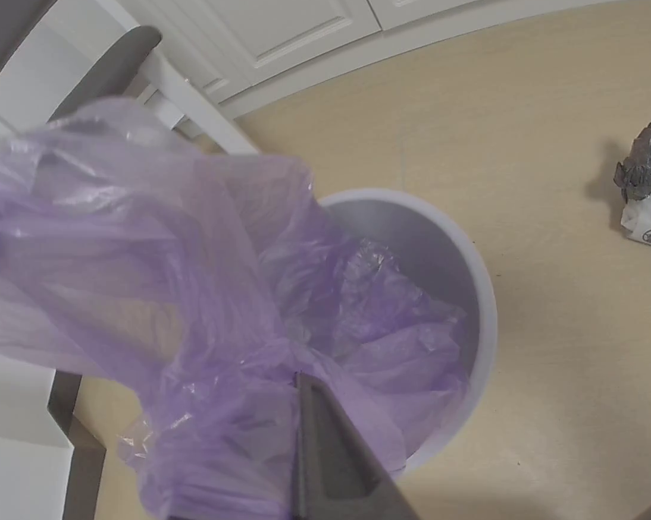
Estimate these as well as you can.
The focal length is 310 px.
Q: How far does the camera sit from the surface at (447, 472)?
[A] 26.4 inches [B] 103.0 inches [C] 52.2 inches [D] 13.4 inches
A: D
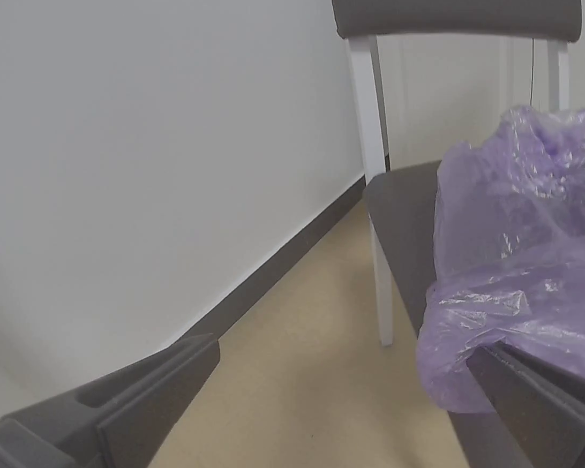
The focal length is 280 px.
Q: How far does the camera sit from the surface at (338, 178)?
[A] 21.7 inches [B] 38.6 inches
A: B
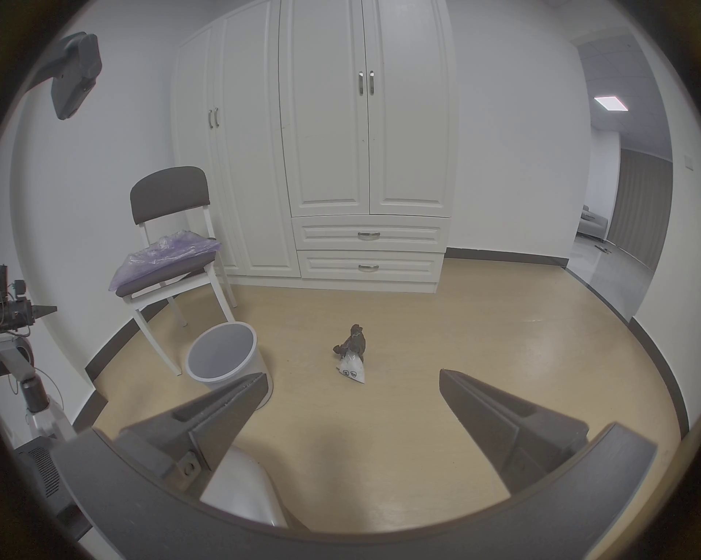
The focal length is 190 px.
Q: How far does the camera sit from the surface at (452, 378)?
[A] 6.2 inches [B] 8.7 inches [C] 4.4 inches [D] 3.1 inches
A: D
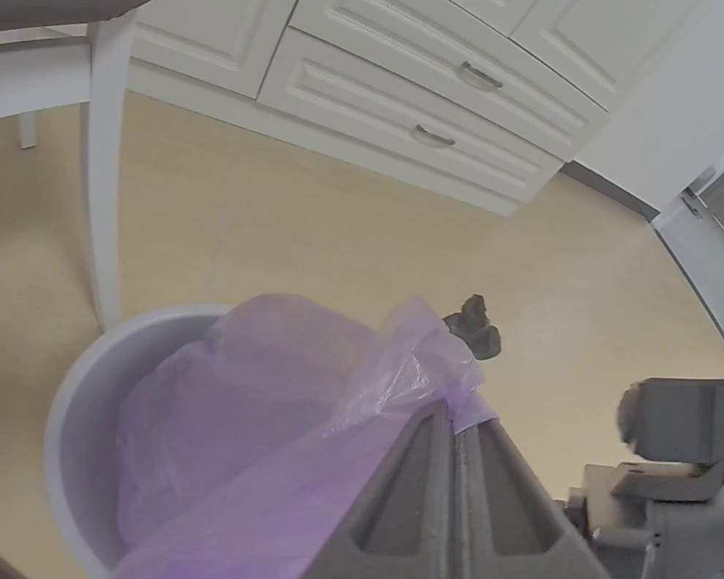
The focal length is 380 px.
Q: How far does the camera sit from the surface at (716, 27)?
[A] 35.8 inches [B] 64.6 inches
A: A
